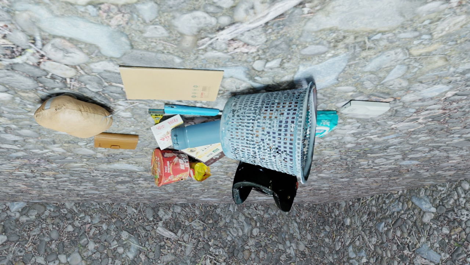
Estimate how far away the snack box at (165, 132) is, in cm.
97.4
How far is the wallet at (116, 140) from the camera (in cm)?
108.2
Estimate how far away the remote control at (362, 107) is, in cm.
89.9
